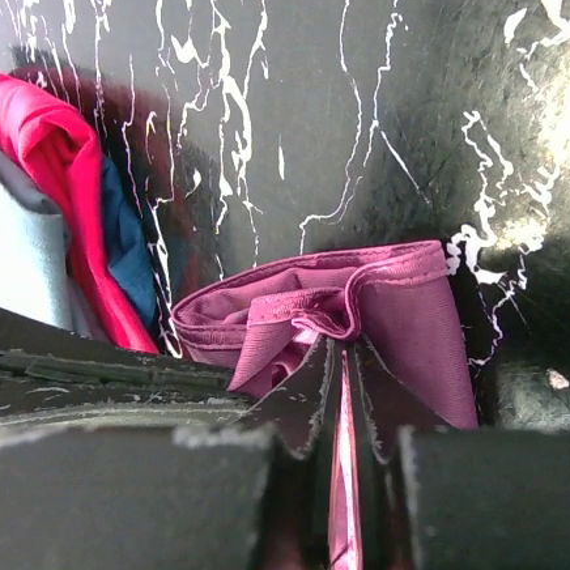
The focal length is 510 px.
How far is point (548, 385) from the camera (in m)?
0.118
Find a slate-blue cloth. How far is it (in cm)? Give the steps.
Position in the image: (126, 246)
Endpoints: (112, 162), (137, 312)
Apparent size = √((137 − 112)² + (312 − 162)²) = 152 px
Physical size ≈ 8.1 cm
Depth = focal length × physical size / apparent size = 510 × 8.1 / 152 = 27.2 cm
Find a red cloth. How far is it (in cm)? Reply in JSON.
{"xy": [38, 130], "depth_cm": 23.1}
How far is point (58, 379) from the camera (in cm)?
12.7
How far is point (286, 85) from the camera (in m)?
0.149
